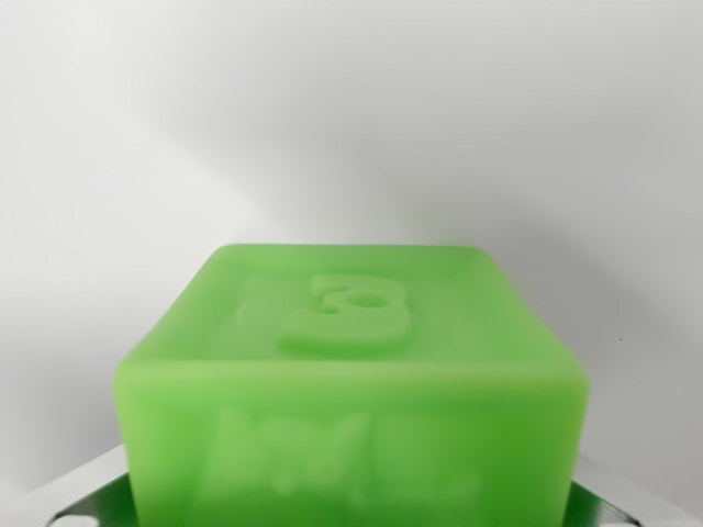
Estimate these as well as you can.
<question>Pick the nearer of the spot at (435, 444) and the spot at (77, 311).</question>
<answer>The spot at (435, 444)</answer>
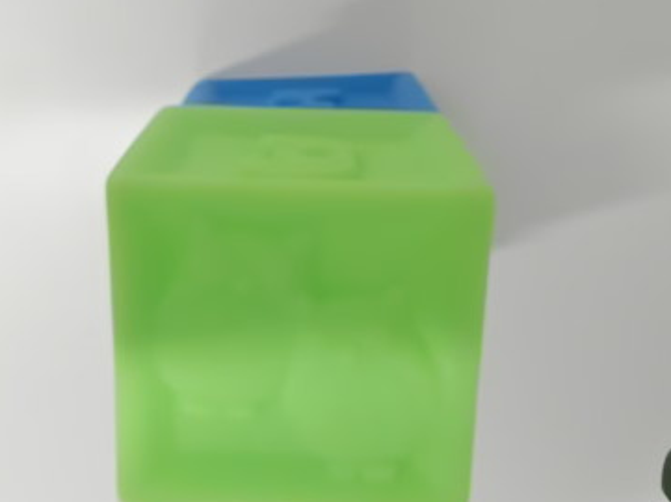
<question>Pick the nearer of the spot at (125, 171) and the spot at (616, 289).</question>
<answer>The spot at (125, 171)</answer>
